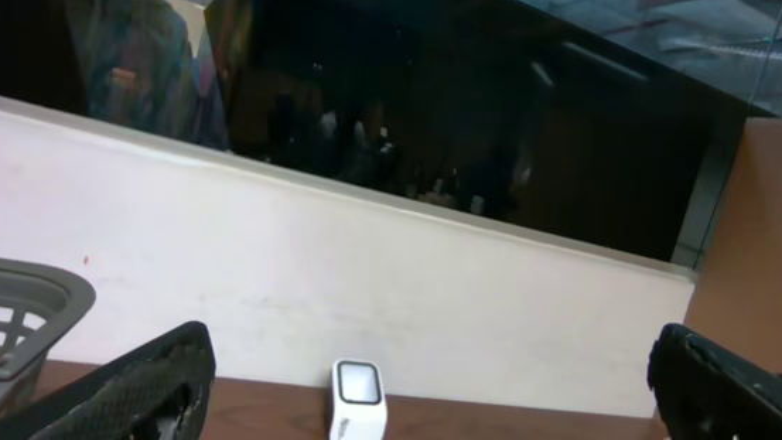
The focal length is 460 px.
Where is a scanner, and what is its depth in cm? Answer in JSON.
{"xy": [358, 405], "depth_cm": 72.5}
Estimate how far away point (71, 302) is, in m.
0.389
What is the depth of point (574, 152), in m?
0.997
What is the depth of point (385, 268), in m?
0.855
